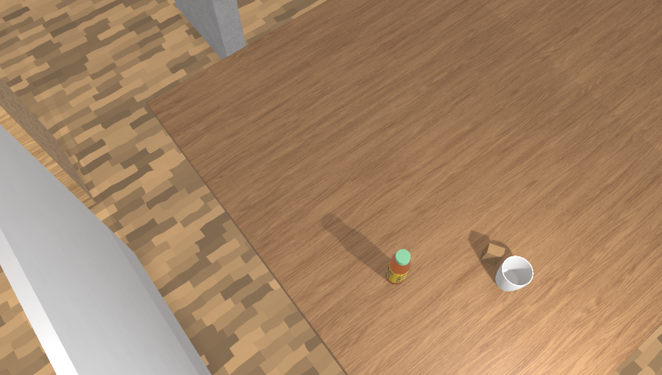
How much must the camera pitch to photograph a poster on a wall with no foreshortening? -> 64 deg.
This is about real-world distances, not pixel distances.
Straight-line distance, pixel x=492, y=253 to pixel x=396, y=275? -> 219 mm.
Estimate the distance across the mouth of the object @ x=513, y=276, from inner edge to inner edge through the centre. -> 62 mm.
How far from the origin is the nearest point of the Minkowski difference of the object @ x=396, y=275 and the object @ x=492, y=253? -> 175 mm.
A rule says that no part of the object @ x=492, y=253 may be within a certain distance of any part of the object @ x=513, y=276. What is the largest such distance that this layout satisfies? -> 7 mm.
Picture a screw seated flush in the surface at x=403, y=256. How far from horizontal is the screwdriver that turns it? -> 90 deg.
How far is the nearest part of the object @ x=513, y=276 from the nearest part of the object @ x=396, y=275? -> 194 mm.
